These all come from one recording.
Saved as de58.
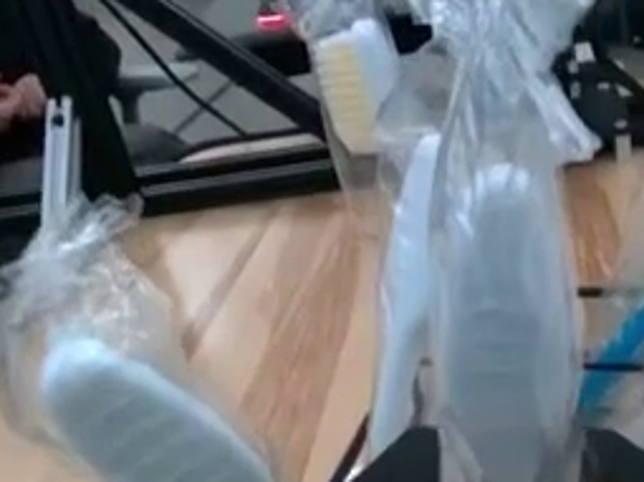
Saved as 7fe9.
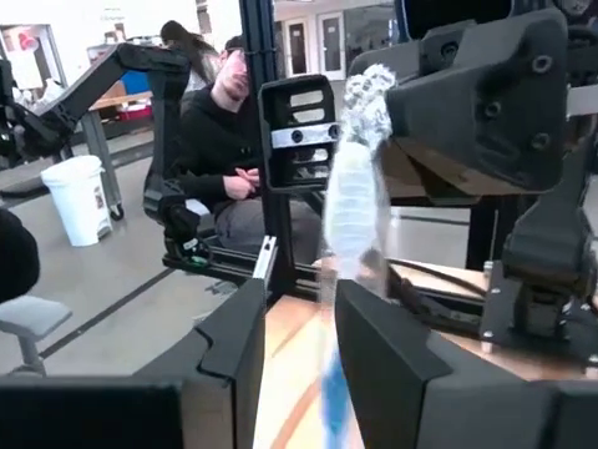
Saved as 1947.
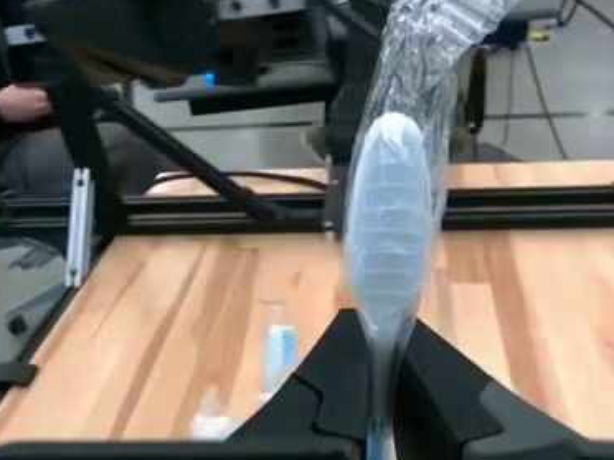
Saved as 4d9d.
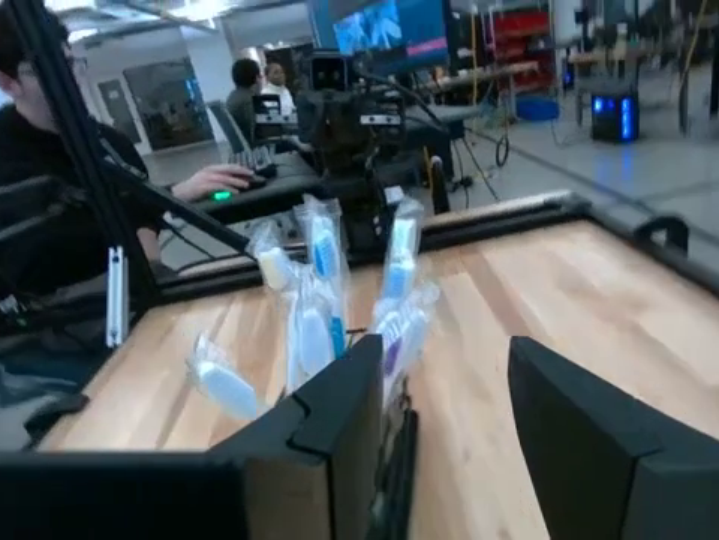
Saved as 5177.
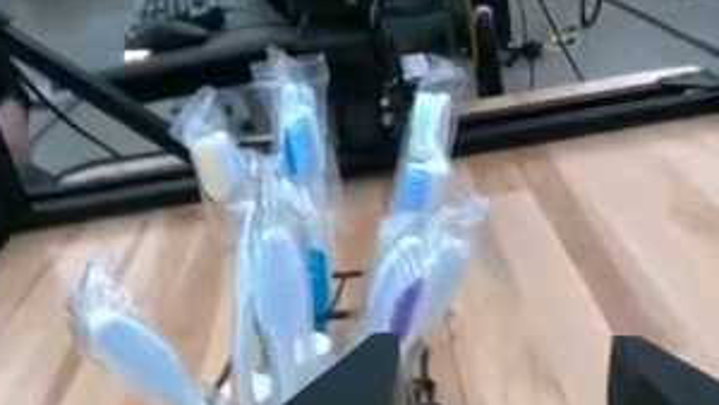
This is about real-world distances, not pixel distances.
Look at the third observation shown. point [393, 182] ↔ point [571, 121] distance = 319.4 centimeters
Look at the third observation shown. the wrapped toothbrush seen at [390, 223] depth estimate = 8.9 centimeters
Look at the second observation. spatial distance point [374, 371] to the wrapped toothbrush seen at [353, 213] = 4.6 centimeters
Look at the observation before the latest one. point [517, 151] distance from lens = 499.2 centimeters
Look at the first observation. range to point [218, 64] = 64.7 centimeters
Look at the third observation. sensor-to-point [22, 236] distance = 78.6 centimeters
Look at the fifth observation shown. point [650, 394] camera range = 8.3 centimeters
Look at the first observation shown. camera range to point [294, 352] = 45.5 centimeters
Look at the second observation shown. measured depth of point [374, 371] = 7.7 centimeters
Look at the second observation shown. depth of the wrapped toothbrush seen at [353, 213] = 11.2 centimeters
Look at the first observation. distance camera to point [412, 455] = 9.1 centimeters
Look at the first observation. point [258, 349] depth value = 46.8 centimeters
